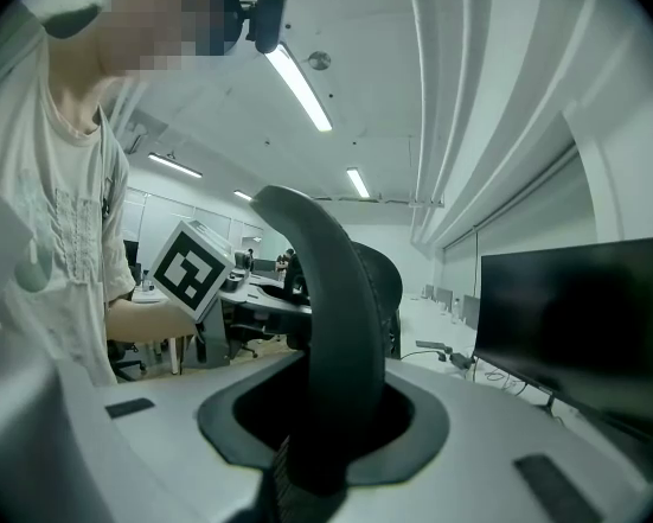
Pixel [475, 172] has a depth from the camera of 3.5 feet.
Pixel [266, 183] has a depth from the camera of 15.4 feet.
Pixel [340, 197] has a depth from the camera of 15.3 feet.
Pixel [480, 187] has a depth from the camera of 3.9 feet.
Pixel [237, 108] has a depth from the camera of 6.7 feet.
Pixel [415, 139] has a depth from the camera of 7.3 feet.
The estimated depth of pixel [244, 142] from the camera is 9.5 feet.
